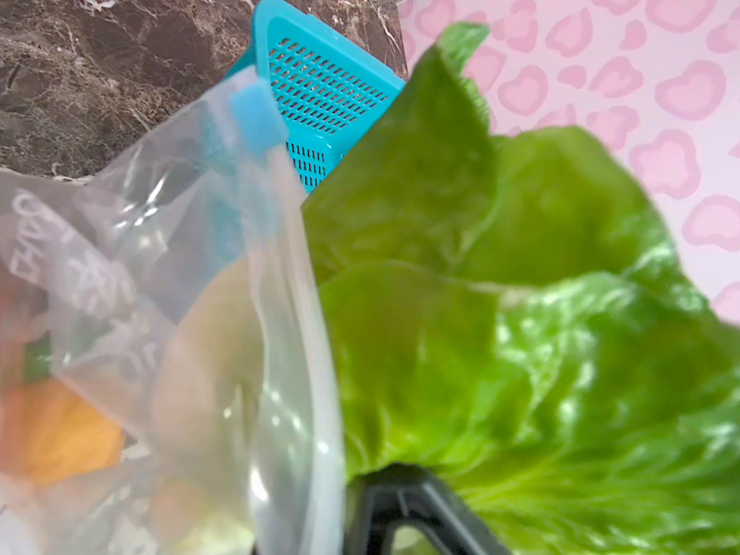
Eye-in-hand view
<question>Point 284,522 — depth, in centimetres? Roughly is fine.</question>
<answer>8 cm from the camera.</answer>
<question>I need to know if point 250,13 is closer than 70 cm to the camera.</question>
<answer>Yes</answer>
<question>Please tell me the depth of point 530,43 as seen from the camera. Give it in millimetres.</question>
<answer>Looks like 740 mm.</answer>
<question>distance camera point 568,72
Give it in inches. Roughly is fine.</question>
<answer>Somewhere near 29 in.</answer>
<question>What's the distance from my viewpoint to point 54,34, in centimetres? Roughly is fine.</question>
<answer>Roughly 27 cm from the viewpoint.</answer>
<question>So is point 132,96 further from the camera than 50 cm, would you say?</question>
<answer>No</answer>
